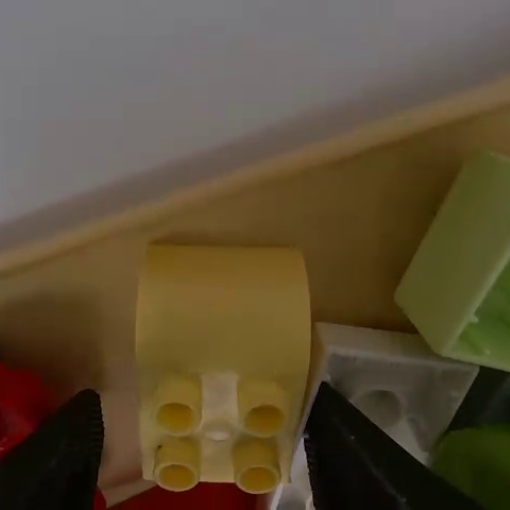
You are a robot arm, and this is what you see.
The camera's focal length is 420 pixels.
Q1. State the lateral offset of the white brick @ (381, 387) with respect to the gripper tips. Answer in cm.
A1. Right by 3.9 cm.

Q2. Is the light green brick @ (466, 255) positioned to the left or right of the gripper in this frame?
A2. Right.

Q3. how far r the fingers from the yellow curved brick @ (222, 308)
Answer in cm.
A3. Approx. 3.1 cm.

